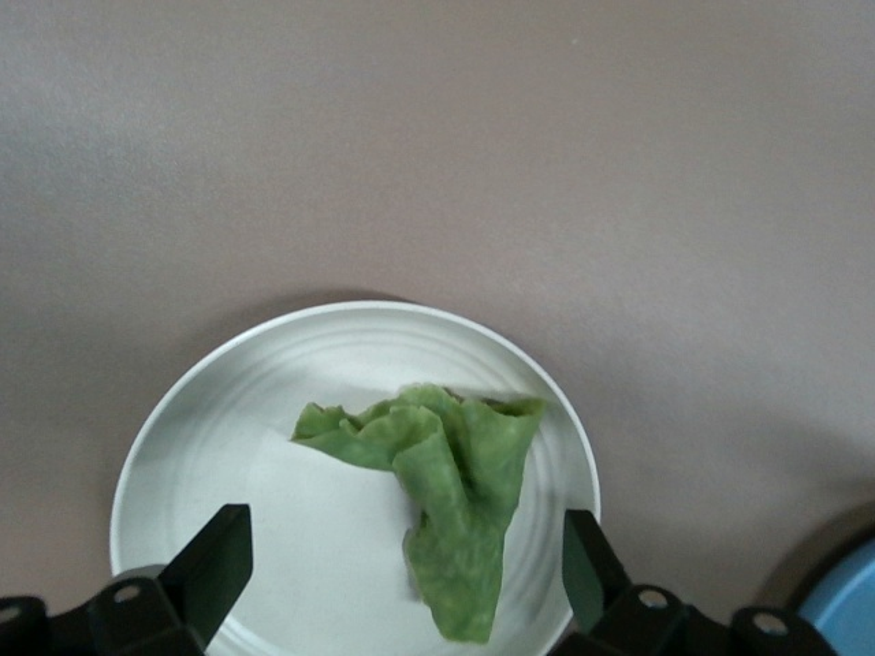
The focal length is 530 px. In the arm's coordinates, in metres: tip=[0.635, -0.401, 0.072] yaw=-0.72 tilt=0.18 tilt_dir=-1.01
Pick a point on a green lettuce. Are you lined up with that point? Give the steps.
Green lettuce: pixel (454, 450)
Going straight down, the gripper lands at: (393, 465)
Offset right in the image ≈ 0.025 m
Offset up in the image ≈ 0.006 m
Image right, in the arm's axes = (cos(yaw), sin(yaw)) = (cos(-0.72), sin(-0.72)) = (0.752, -0.659)
Image up, in the arm's axes = (-sin(yaw), cos(yaw)) = (0.659, 0.752)
Move = offset right × image right + offset up × image up = 0.025 × (0.752, -0.659) + 0.006 × (0.659, 0.752) = (0.023, -0.012) m
Goal = tip + move = (0.635, -0.401) + (0.023, -0.012) = (0.658, -0.413) m
Length of the move = √(0.023² + (-0.012)²) = 0.026 m
Lined up (within 0.02 m)? 0.026 ≥ 0.02, so no
